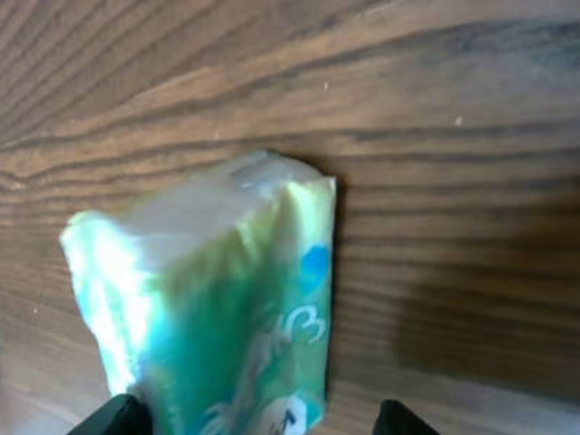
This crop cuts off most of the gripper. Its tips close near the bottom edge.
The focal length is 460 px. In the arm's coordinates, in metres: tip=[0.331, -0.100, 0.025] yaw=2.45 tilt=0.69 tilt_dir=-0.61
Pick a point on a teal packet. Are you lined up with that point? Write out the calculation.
Teal packet: at (201, 264)
Spot straight below the gripper: (292, 385)
Gap right in the picture ≈ -0.009 m
Gap up in the picture ≈ 0.035 m
Picture right, in the arm's axes = (cos(yaw), sin(yaw)) = (cos(2.45), sin(2.45)) = (-0.770, 0.638)
Picture up, in the arm's axes = (-sin(yaw), cos(yaw)) = (-0.638, -0.770)
Move = gap right · picture right + gap up · picture up = -0.009 · (-0.770, 0.638) + 0.035 · (-0.638, -0.770) = (-0.015, -0.033) m
Goal = tip + move = (0.331, -0.100) + (-0.015, -0.033) = (0.316, -0.133) m
Length of the move = √((-0.015)² + (-0.033)²) = 0.036 m
Lined up (within 0.02 m)? 0.036 ≥ 0.02, so no
